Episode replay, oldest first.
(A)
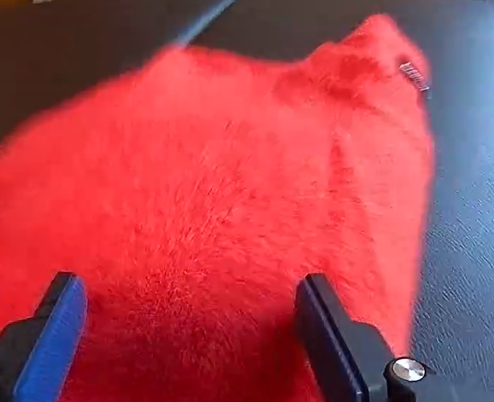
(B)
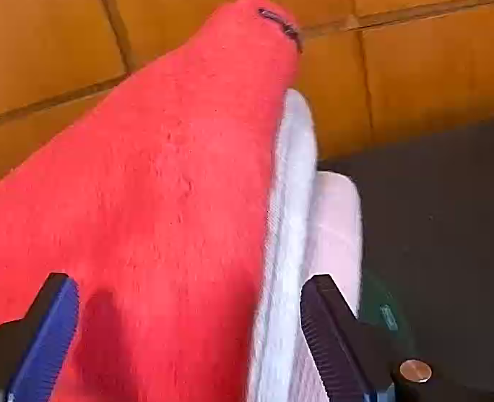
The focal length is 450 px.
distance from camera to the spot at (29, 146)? 71.9 cm.
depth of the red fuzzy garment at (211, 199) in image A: 16.4 cm.
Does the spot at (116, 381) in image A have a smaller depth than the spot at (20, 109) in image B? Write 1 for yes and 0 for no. 1
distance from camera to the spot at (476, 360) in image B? 35.6 cm.
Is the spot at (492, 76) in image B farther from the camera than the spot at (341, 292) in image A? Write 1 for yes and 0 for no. 1
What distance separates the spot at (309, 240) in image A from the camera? 15.2 cm.
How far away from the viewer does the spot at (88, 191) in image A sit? 17.4 cm.
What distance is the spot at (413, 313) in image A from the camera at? 18.5 cm.
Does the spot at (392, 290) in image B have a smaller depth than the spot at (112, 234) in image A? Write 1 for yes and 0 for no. 0
